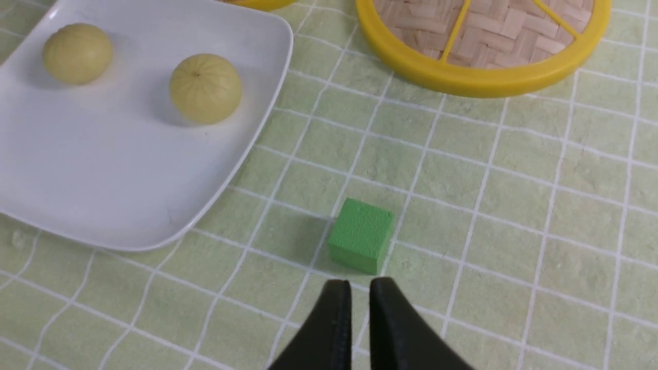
<question>How far back from the lens is the spot at column 293, row 341?
A: 0.09 m
B: 0.17 m</question>
<answer>A</answer>
<question>Camera distance of the spot at column 217, row 154?
A: 0.36 m
B: 0.17 m
C: 0.76 m
D: 1.58 m</question>
<answer>A</answer>
<question>I'd like the distance from the camera to the spot at column 264, row 343.
A: 0.52 m
B: 0.30 m</question>
<answer>B</answer>
